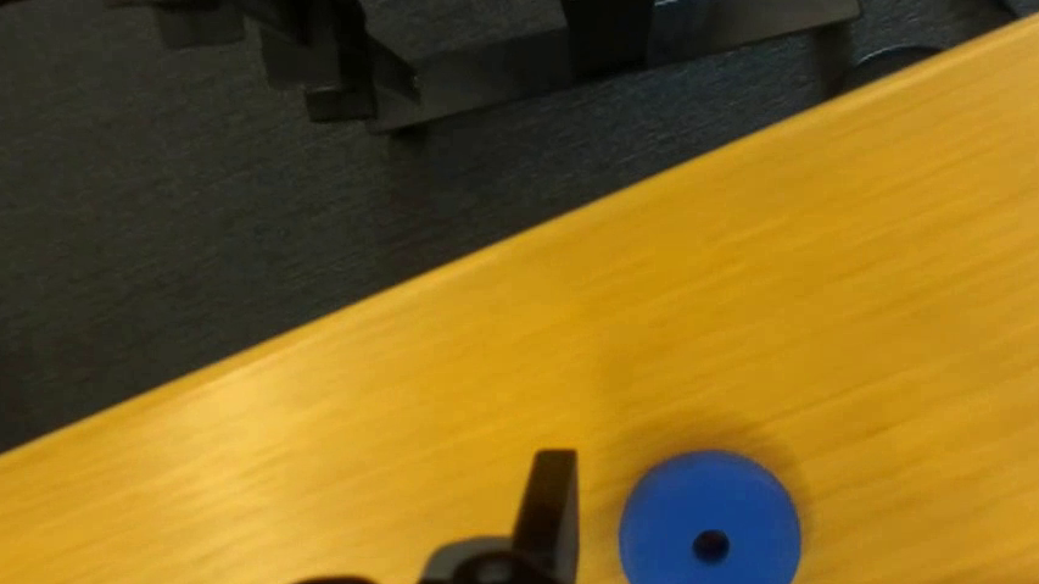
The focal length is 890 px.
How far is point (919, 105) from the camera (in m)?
0.18
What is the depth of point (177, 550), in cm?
18.8
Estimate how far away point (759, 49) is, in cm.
112.8
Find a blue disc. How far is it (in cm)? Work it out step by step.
Pixel: (666, 539)
Edges: (619, 541), (802, 541)
Apparent span = 802 - 619 = 183 px
Physical span ~ 3.6 cm
Depth = focal length * physical span / apparent span = 890 * 3.6 / 183 = 17.5 cm
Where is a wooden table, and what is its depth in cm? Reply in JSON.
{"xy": [903, 279], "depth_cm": 18.5}
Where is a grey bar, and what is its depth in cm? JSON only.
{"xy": [758, 10], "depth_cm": 108.0}
